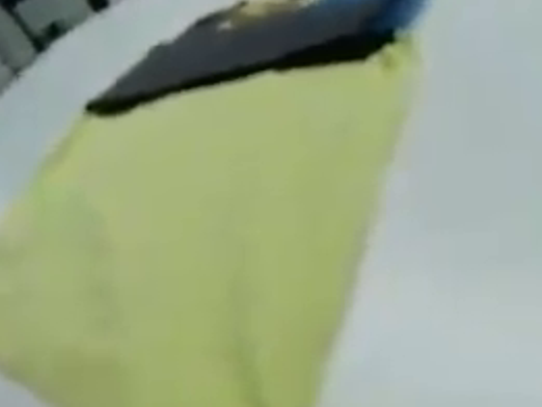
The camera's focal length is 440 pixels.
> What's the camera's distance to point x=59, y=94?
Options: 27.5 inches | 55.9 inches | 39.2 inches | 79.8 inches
27.5 inches
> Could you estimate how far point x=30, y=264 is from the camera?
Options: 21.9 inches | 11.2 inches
11.2 inches
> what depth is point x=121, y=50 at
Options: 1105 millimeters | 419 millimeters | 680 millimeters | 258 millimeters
680 millimeters
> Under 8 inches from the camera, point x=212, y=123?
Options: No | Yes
No
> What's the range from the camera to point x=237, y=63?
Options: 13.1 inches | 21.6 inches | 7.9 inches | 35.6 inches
13.1 inches
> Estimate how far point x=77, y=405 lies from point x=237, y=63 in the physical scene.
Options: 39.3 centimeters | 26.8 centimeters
26.8 centimeters
